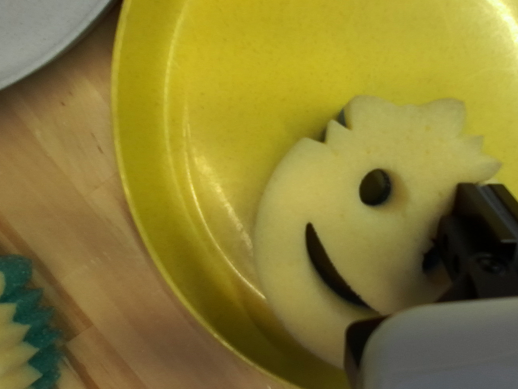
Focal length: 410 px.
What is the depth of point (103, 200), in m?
0.188
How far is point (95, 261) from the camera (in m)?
0.192
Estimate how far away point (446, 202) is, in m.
0.152
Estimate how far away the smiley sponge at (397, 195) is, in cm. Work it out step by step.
Real size ≈ 9.8 cm
Edges: (267, 299), (473, 136)
Apparent size = √((473 − 267)² + (299 − 136)²) = 263 px
Distance from the camera = focal length × real size ÷ apparent size = 410 × 9.8 ÷ 263 = 15.3 cm
